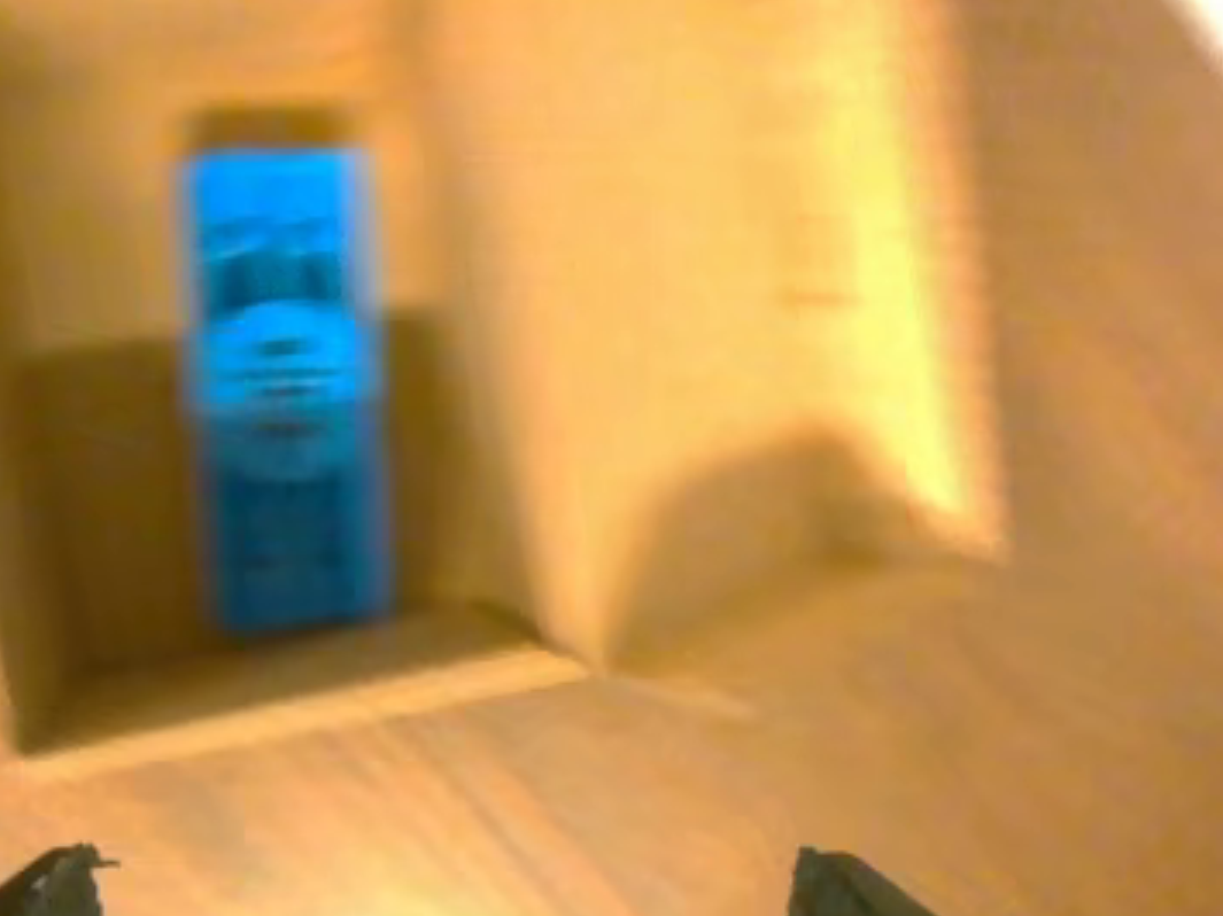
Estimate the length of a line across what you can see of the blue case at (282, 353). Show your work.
Physical span ≈ 15.5 cm
Endpoints: (275, 148), (293, 633)
Span in the image = sqrt((293 - 275)^2 + (633 - 148)^2) = 485 px
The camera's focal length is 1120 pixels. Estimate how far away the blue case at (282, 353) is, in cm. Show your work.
Distance = focal length * physical span / span in the image = 1120 * 15.5 / 485 = 35.8 cm
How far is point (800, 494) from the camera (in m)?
0.364
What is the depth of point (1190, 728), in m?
0.434
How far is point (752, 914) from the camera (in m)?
0.403
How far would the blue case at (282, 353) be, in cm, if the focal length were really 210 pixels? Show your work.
Distance = focal length * physical span / span in the image = 210 * 15.5 / 485 = 6.7 cm
